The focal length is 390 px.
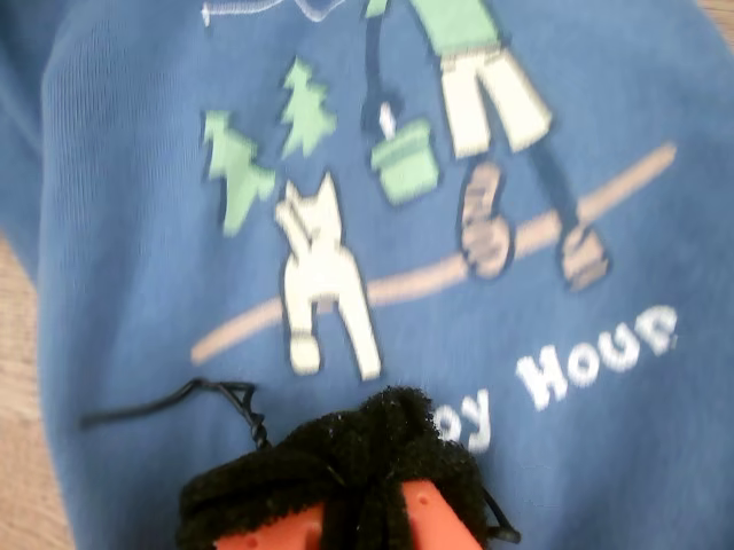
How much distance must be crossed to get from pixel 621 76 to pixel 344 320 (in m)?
0.101

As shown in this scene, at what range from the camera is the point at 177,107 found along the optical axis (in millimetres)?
117

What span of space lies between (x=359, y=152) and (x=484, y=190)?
3.6cm

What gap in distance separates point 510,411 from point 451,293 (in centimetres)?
3.3

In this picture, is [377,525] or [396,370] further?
[396,370]

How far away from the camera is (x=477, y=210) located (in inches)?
4.25

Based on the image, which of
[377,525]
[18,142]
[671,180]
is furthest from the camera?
[18,142]

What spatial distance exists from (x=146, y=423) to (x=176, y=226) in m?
0.054

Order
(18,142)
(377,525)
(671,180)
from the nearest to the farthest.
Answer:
(377,525)
(671,180)
(18,142)

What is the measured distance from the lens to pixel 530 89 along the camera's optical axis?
0.110 m

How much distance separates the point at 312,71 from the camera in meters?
0.119

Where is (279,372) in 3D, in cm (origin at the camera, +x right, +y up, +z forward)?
(-1.5, -2.6, 10.4)

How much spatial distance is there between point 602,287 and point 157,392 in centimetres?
11.9

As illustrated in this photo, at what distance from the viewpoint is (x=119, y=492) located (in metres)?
0.100

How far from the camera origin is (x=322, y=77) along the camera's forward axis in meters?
0.118

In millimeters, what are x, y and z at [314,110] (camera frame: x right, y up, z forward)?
(-6, 48, 116)

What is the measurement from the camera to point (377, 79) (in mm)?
119

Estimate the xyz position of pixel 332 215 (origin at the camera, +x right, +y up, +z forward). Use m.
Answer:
(-0.001, 0.016, 0.109)

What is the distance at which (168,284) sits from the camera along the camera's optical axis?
0.357ft

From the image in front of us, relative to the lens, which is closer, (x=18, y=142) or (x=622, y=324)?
(x=622, y=324)

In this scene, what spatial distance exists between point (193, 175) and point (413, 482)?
0.097 m

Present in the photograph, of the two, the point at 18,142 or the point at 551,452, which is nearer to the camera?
the point at 551,452

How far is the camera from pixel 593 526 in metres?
0.092
